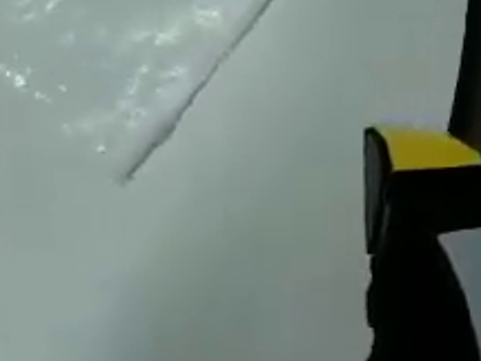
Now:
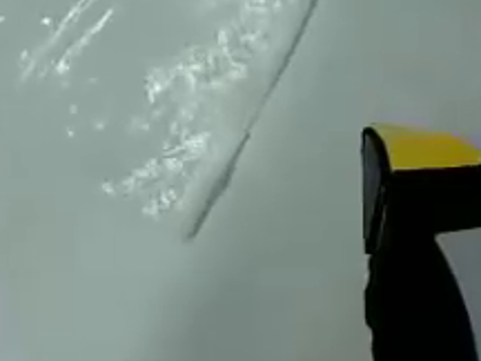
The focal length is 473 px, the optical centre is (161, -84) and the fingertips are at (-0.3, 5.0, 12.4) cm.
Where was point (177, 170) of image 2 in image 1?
[128, 119]
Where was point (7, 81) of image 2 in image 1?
out of view
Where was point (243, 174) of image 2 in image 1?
[189, 129]
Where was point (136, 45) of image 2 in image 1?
[110, 4]
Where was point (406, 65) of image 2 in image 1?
[367, 44]
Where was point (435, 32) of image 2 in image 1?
[401, 16]
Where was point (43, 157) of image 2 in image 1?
[5, 95]
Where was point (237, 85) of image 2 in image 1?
[196, 48]
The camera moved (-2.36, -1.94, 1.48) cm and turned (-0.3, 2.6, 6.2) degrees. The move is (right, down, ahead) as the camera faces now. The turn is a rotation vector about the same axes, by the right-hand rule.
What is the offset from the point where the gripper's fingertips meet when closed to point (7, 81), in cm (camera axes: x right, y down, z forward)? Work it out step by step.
Same point in image 1: out of view, so can't triangulate
Depth by eye: about 26.7 cm
Right of the camera: about -9.4 cm
Down from the camera: about 10.1 cm
Offset = (right, down, depth) - fingertips = (-9.4, 10.1, 26.7) - (-0.3, 5.0, 12.4) = (-9.1, 5.1, 14.3) cm
Between the fingers? no
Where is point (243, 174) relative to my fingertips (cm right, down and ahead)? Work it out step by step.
Same point in image 1: (189, 129)
Lens distortion: too large to triangulate
Depth by eye: about 18.9 cm
Right of the camera: about 3.7 cm
Down from the camera: about 11.7 cm
Offset = (right, down, depth) - fingertips = (3.7, 11.7, 18.9) - (-0.3, 5.0, 12.4) = (4.0, 6.7, 6.5) cm
Between the fingers? no
